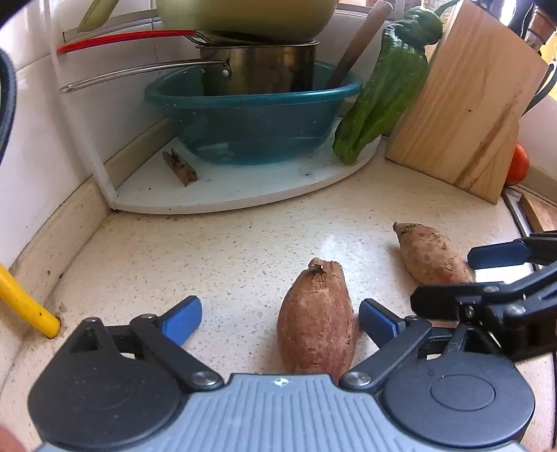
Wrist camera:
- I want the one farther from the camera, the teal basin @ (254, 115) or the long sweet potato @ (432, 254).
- the teal basin
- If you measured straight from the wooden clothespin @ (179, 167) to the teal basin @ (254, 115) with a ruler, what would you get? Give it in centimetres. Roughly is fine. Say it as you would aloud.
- nine centimetres
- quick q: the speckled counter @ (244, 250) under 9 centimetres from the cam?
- nope
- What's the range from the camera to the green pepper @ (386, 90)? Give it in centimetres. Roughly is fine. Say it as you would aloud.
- eighteen centimetres
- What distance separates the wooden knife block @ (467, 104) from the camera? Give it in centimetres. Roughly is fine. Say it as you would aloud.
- seventeen centimetres
